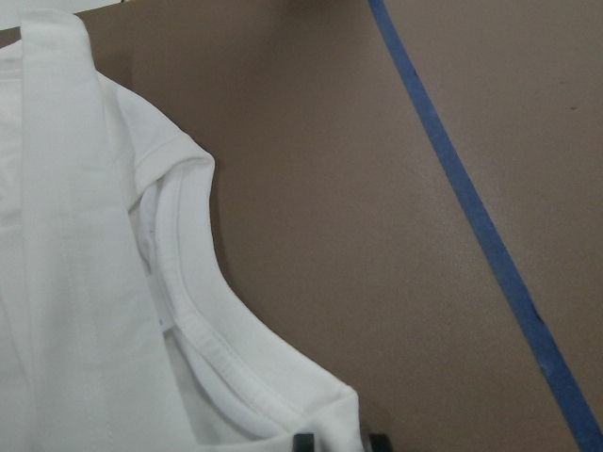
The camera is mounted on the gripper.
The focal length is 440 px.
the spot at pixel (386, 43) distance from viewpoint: 28.5 centimeters
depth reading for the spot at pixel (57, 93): 25.7 centimeters
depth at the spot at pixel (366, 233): 20.6 centimeters
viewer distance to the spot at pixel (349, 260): 19.9 centimeters
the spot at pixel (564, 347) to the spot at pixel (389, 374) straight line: 6.8 centimeters
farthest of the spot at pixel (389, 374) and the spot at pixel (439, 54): the spot at pixel (439, 54)
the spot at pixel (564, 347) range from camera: 16.6 centimeters
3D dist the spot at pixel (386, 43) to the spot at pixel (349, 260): 16.3 centimeters
